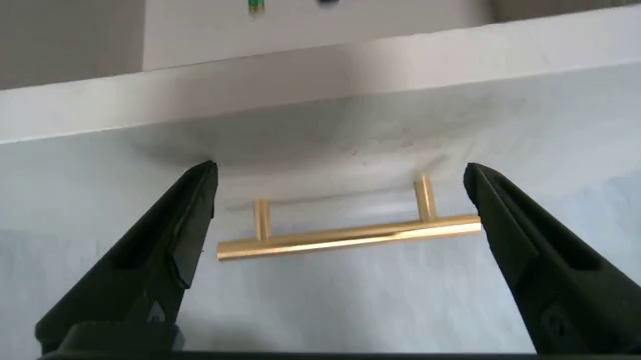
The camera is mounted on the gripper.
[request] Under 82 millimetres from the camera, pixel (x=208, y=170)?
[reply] No.
